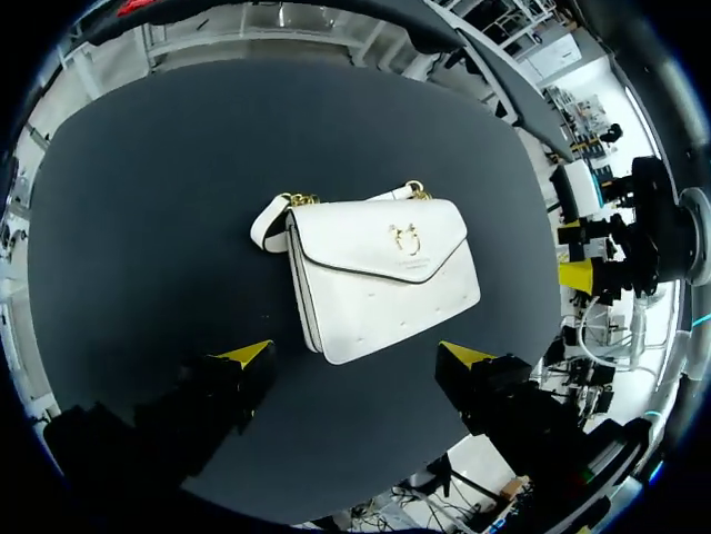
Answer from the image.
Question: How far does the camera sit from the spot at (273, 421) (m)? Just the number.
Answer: 0.199

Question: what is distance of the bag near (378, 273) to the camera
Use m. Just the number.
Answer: 0.197

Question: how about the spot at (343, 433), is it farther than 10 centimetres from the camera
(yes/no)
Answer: yes

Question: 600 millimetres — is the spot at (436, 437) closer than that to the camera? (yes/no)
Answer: yes

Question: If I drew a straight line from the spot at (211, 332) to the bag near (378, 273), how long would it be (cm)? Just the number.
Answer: 16.8

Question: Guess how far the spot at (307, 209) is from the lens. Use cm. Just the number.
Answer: 19.4

